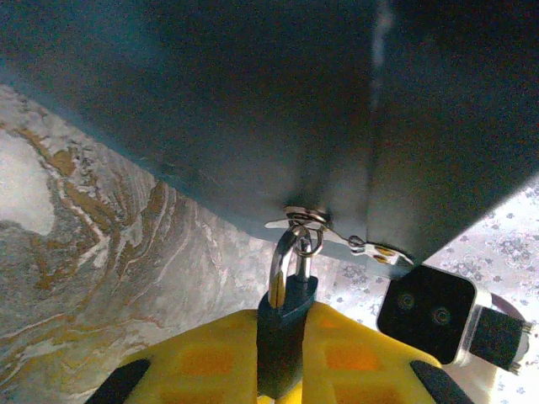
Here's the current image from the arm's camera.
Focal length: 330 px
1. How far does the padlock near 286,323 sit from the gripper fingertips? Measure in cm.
I estimate 1.2 cm.
